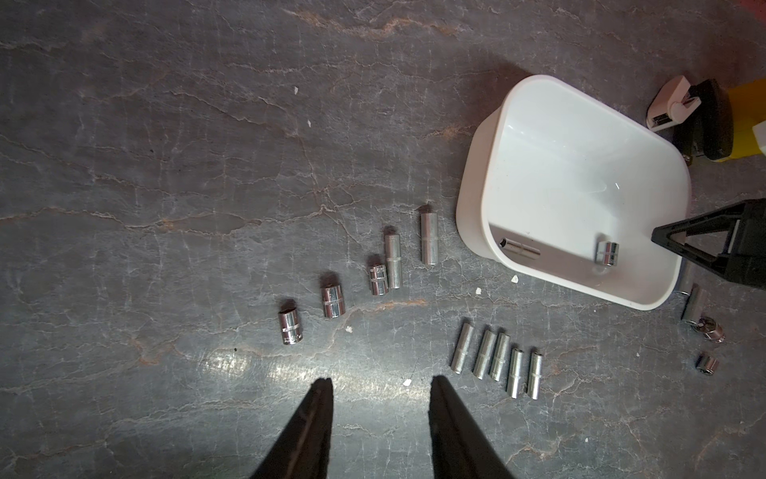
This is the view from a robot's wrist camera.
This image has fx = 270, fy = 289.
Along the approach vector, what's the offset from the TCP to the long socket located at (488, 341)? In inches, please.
5.7
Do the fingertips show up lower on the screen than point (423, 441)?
no
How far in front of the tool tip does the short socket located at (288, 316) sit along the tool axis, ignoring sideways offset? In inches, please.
4.4
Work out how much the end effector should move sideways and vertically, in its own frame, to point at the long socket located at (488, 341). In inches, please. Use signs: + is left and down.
(-4.5, 5.2)
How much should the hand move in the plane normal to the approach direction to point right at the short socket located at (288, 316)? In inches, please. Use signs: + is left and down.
(3.0, 2.7)
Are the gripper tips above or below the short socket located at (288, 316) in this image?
below
